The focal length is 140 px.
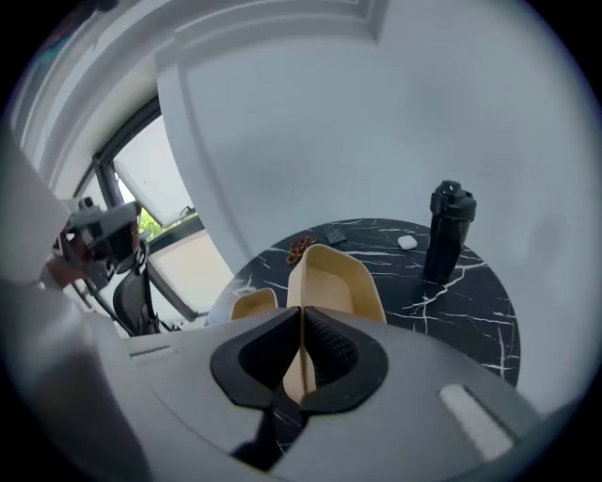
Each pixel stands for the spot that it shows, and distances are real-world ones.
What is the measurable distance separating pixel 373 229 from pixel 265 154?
0.516m

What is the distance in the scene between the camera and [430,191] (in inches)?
21.20

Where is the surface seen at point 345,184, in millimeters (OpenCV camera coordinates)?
(196, -250, 611)

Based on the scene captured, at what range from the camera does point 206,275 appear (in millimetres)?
1059

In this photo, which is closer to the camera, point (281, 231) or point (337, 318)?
point (337, 318)

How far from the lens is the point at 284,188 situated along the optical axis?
1.907ft

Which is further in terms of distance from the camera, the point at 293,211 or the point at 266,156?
the point at 293,211

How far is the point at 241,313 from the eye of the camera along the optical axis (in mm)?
325

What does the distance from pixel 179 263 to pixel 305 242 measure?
115.3cm

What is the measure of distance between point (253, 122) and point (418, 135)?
744mm

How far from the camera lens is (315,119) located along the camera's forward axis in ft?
1.539

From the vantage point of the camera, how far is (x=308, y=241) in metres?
0.555

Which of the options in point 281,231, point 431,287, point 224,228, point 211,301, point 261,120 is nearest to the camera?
point 431,287

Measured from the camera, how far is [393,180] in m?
0.627

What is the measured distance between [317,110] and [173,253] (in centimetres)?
137.1

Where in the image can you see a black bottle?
(449, 231)

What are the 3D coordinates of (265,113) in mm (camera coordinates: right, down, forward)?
(-143, -487, 431)

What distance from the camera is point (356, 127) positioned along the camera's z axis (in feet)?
1.637
